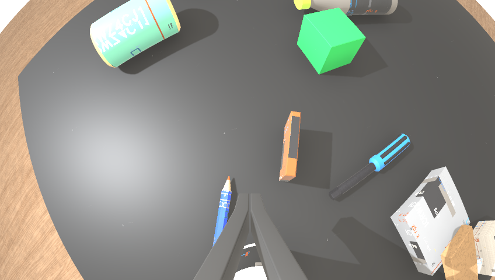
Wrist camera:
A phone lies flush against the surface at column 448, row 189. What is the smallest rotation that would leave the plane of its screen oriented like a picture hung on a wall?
90 degrees
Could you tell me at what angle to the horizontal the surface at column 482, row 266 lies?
90 degrees
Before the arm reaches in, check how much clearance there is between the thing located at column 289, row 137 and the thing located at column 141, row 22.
183 millimetres
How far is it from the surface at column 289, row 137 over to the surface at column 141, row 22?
217 millimetres
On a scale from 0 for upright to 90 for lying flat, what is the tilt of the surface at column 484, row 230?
0 degrees
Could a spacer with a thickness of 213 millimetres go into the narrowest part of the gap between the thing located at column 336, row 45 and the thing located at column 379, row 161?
no
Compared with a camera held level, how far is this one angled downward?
73 degrees
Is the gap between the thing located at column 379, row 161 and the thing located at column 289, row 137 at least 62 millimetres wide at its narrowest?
no
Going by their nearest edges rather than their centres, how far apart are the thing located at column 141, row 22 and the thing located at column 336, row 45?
154 millimetres
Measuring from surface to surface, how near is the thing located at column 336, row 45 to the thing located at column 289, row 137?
81 millimetres
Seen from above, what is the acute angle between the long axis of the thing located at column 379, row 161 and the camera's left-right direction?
29 degrees
